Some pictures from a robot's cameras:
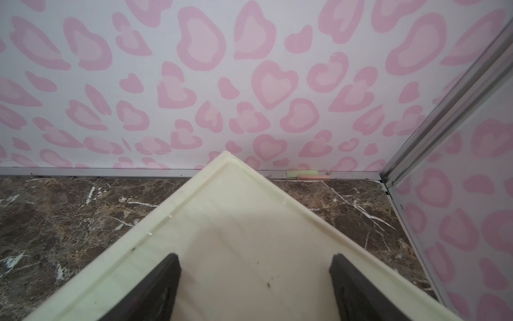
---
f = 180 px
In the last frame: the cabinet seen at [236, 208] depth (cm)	12.1
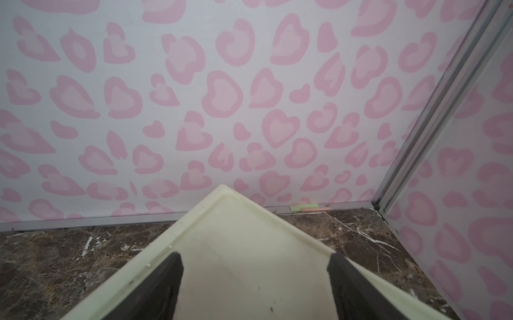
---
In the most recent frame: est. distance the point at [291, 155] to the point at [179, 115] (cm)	23.0
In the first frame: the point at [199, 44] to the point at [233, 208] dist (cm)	23.2
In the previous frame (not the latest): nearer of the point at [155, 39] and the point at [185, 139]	point at [155, 39]
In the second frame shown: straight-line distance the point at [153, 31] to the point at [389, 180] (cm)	55.1
